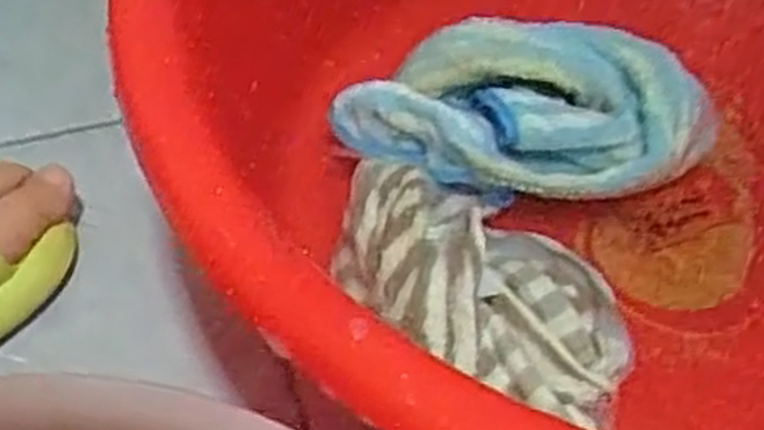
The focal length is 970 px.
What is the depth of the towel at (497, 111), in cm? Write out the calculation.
Edge pixels: (328, 111), (715, 111)
True size ≈ 20.0 cm
Size in pixels = 715 − 328 = 387 px
Depth = focal length × true size / size in pixels = 970 × 20.0 / 387 = 50.1 cm
